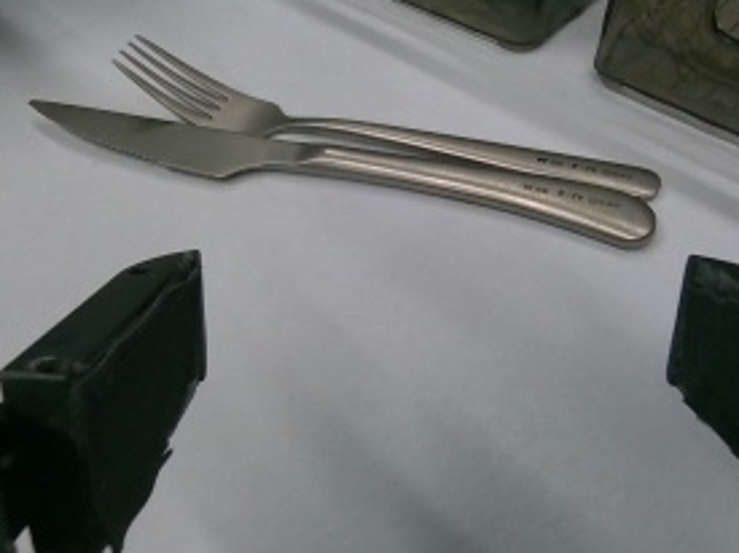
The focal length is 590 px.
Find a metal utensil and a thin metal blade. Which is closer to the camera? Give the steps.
Metal utensil: at (589, 210), depth ≈ 17.2 cm
Thin metal blade: at (194, 148), depth ≈ 20.7 cm
Compare the depths: 17.2 < 20.7
Closer to the camera: metal utensil
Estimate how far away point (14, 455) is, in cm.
6.2
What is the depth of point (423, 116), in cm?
21.1
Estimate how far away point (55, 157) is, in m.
0.219
